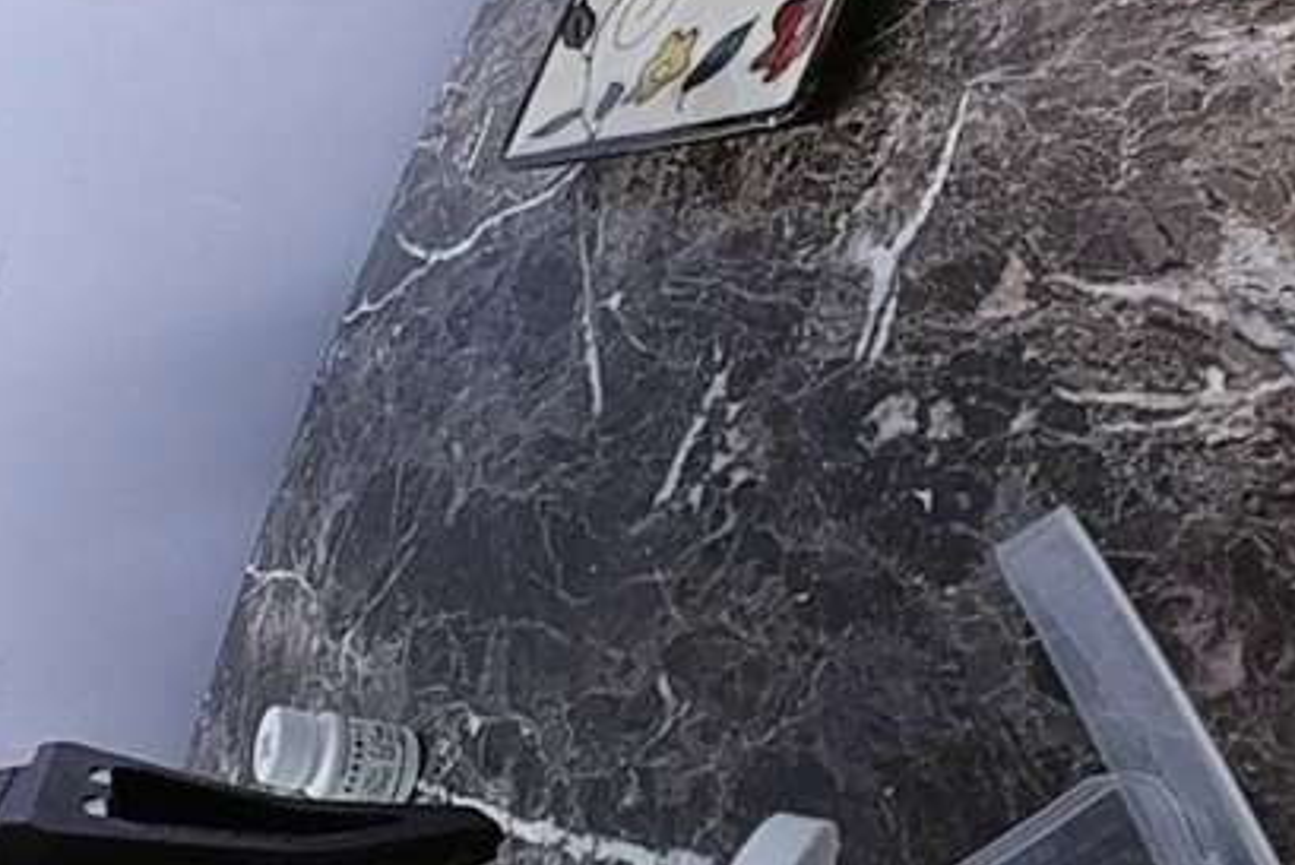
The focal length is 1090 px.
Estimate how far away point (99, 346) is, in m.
0.608
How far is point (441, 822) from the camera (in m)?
0.165
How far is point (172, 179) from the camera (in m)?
0.611
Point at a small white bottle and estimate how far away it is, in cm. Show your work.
Location: (330, 755)
Endpoints: (254, 747), (420, 767)
Size in the image = sqrt((420 - 254)**2 + (767 - 747)**2) = 167 px
Real size ~ 5.5 cm
Distance from the camera = focal length * real size / size in the image = 1090 * 5.5 / 167 = 35.9 cm
